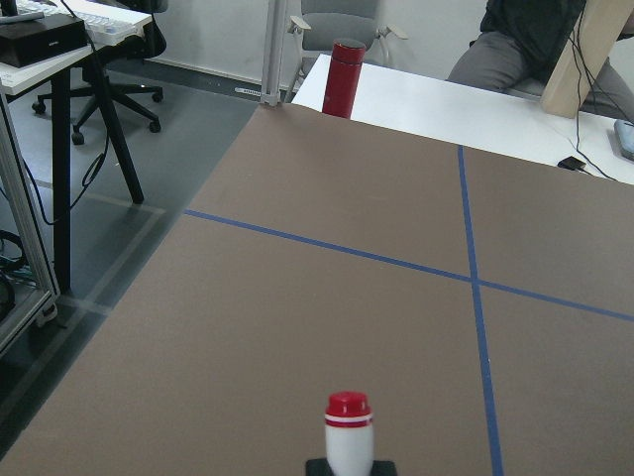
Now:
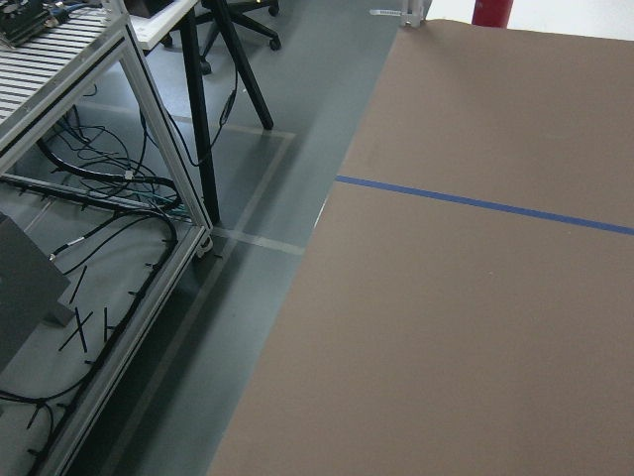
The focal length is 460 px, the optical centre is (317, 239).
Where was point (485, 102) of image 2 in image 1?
[324, 167]
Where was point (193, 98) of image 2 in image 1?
[56, 158]
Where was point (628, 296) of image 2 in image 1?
[423, 316]
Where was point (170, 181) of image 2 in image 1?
[17, 237]
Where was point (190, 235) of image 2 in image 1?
[31, 299]
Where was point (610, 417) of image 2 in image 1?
[403, 412]
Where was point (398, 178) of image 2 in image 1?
[242, 216]
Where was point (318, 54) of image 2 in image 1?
[197, 141]
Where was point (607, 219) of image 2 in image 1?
[411, 260]
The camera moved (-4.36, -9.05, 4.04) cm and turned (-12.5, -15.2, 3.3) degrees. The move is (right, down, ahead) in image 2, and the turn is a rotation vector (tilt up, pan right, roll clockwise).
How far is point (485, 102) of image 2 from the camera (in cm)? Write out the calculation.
Same point in image 1: (324, 167)
Lens distortion: small
With the camera's turn undone = (324, 167) rotated by (12.5, 15.2, -3.3) degrees = (447, 49)
Shift in y = 49 - 102 = -53 px
Pixels from centre = 49 - 239 = -190 px
Depth = (focal length * move down - pixels from centre * move ahead) / shift = (460 * (-9.05) - (-190) * 4.04) / (-53) = (-4163 - (-767.6)) / (-53) = -3395.4 / (-53) = 64.1 cm
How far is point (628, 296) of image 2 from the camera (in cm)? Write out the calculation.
Same point in image 1: (423, 316)
Lens distortion: small
With the camera's turn undone = (423, 316) rotated by (12.5, 15.2, -3.3) degrees = (563, 207)
Shift in y = 207 - 296 = -89 px
Pixels from centre = 207 - 239 = -32 px
Depth = (focal length * move down - pixels from centre * move ahead) / shift = (460 * (-9.05) - (-32) * 4.04) / (-89) = (-4163 - (-129.28)) / (-89) = -4033.72 / (-89) = 45.3 cm
